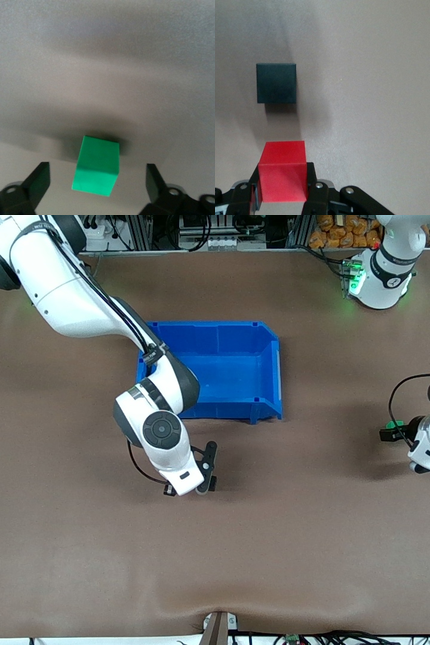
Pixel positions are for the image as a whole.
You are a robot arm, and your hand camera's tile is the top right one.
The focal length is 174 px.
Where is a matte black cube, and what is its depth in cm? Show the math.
Location: (277, 83)
Opposite edges: (256, 83), (296, 83)
Size in the image = 296 − 256 = 40 px
Actual size ≈ 3.4 cm
Distance from the camera = focal length × actual size ÷ size in the image = 174 × 3.4 ÷ 40 = 14.8 cm
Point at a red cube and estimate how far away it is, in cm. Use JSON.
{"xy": [283, 172], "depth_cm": 12.3}
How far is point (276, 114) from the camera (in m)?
0.189
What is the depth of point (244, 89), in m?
0.185
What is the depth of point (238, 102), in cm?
18.7
